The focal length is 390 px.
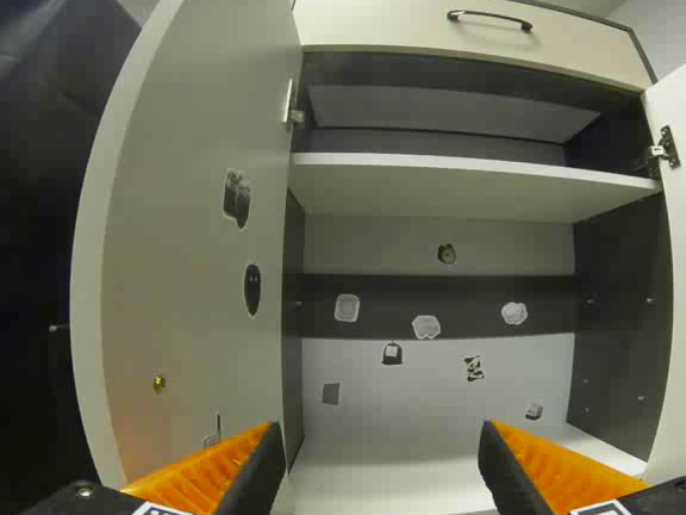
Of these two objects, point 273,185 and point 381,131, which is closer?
point 273,185

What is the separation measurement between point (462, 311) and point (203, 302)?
21.33 inches

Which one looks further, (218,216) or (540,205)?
(540,205)

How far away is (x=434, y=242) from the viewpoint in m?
0.652

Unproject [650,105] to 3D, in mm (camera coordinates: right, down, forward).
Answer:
(426, -249, 364)

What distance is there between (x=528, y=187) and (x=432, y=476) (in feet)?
1.564

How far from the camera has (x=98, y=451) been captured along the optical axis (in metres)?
0.093

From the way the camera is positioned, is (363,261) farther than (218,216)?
Yes

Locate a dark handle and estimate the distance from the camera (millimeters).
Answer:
[488,17], 400 millimeters

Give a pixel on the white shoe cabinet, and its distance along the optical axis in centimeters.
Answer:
(451, 185), 43.6 centimeters

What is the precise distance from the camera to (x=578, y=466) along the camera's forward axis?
89 millimetres

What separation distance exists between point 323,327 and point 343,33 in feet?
1.717

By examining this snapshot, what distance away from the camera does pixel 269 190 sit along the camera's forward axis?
1.075 feet

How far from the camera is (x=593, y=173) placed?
371 mm

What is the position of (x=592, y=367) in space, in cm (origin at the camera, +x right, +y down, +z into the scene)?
(42.1, 21.7, 52.3)

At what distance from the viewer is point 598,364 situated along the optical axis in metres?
0.507

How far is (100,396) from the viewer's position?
3.79 inches

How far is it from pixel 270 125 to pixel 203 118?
0.495ft

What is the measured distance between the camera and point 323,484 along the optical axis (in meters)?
0.440
